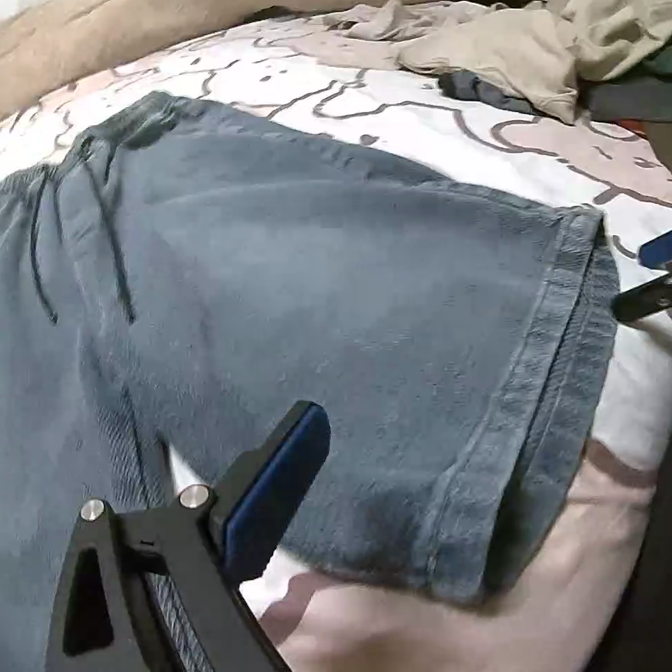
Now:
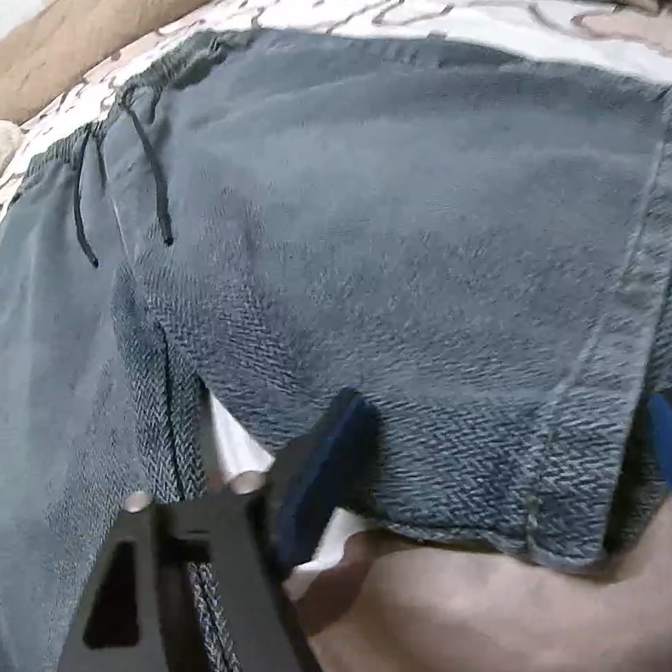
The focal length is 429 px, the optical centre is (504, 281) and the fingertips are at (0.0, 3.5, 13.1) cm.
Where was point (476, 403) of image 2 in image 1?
[388, 479]
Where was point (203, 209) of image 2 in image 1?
[161, 292]
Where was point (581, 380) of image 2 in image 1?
[466, 466]
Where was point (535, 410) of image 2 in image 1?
[432, 487]
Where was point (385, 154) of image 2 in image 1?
[320, 259]
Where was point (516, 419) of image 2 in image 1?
[418, 492]
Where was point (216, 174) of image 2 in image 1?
[170, 258]
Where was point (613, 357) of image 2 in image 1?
[491, 450]
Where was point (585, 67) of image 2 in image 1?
[494, 191]
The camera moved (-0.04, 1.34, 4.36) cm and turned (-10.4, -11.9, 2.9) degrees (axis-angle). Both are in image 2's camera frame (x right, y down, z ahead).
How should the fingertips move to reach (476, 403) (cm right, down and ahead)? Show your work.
In image 1: (388, 479)
Lens distortion: too large to triangulate
Estimated depth ≈ 12.0 cm
Right of the camera = (x - centre x) * depth / focal length = (476 - 504) * 12.0 / 429 = -0.8 cm
Down from the camera = (y - centre y) * depth / focal length = (403 - 281) * 12.0 / 429 = 3.4 cm
Offset = (right, down, depth) - fingertips = (-0.8, 3.4, 12.0) - (0.0, 3.5, 13.1) = (-0.8, -0.1, -1.1) cm
Between the fingers? yes
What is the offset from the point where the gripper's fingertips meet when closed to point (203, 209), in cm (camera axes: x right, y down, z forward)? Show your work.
In image 1: (161, 292)
Lens distortion: too large to triangulate
Estimated depth ≈ 17.3 cm
Right of the camera ≈ -15.0 cm
Down from the camera ≈ -3.6 cm
Offset = (right, down, depth) - fingertips = (-15.0, -3.6, 17.3) - (0.0, 3.5, 13.1) = (-15.0, -7.1, 4.2) cm
Between the fingers? no
